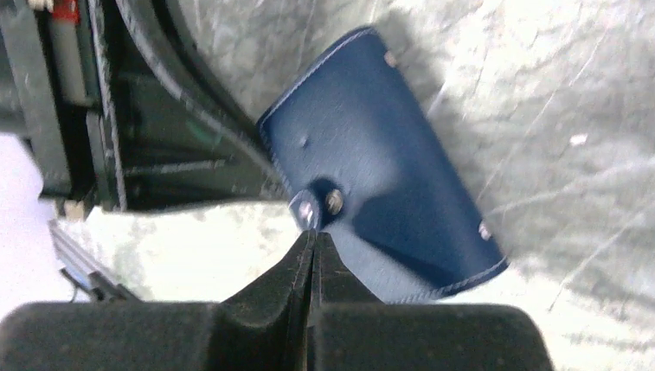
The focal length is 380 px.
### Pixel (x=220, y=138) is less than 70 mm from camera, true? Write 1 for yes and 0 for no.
0

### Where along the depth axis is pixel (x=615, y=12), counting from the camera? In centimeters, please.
10.6 cm

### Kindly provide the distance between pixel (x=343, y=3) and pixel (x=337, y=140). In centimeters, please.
6.2 cm

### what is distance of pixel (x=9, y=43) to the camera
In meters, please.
0.120 m

